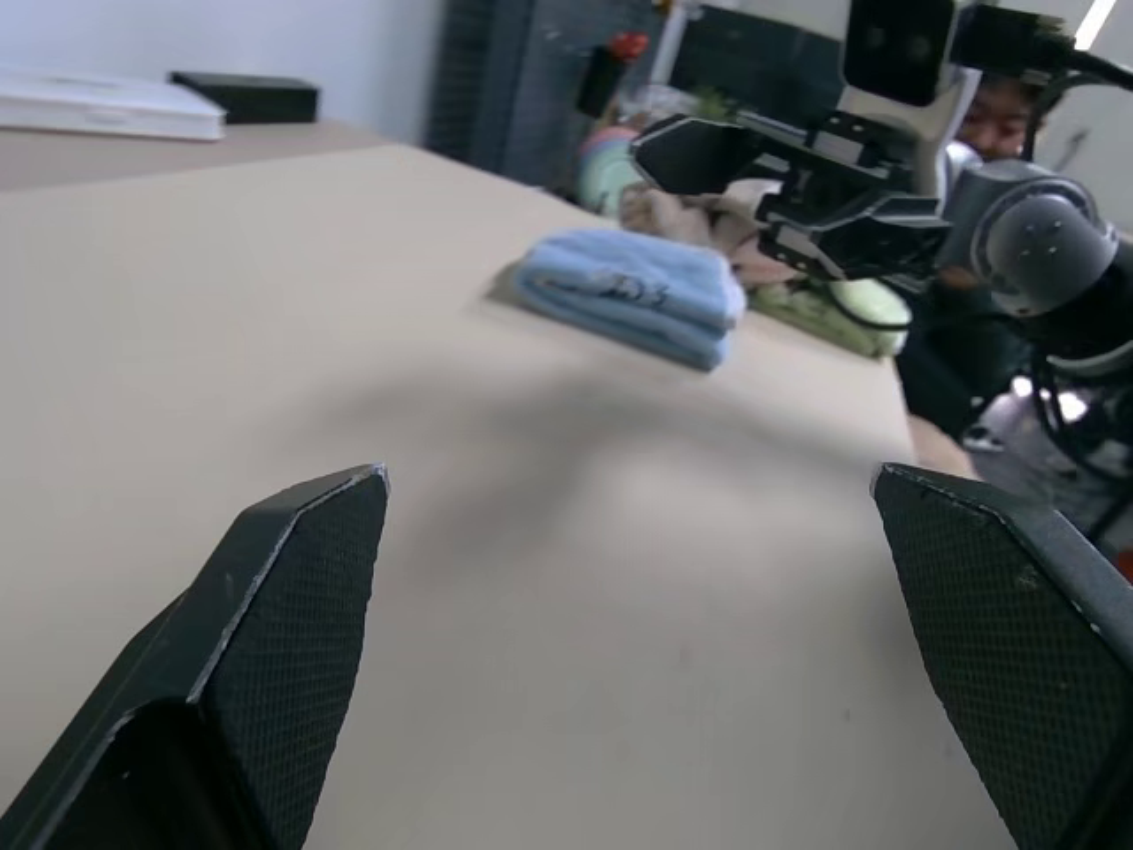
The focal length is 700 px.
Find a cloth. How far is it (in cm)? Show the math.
Position in the image: (662, 296)
Opposite edges: (532, 250), (738, 321)
Apparent size = sqrt((738 - 532)^2 + (321 - 250)^2) = 218 px
True size ≈ 15.6 cm
Depth = focal length * true size / apparent size = 700 * 15.6 / 218 = 50.1 cm
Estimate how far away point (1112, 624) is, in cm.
6.1
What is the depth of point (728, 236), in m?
0.630
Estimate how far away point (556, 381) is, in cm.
40.8
